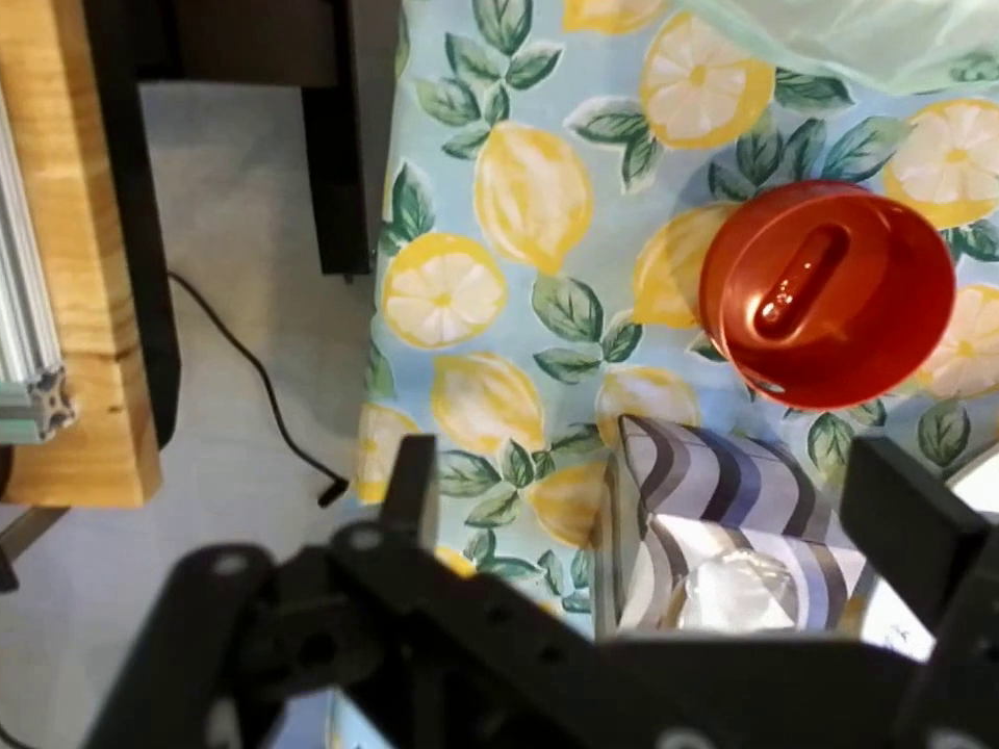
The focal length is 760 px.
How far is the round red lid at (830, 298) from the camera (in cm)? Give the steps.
True size: about 12.9 cm
Edge pixels: (713, 240), (933, 350)
Apparent size = sqrt((933 - 713)^2 + (350 - 240)^2) = 246 px
Distance from the camera = focal length * true size / apparent size = 760 * 12.9 / 246 = 39.9 cm
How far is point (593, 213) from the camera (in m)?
0.455
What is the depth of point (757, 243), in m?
0.440
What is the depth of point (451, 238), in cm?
46.4
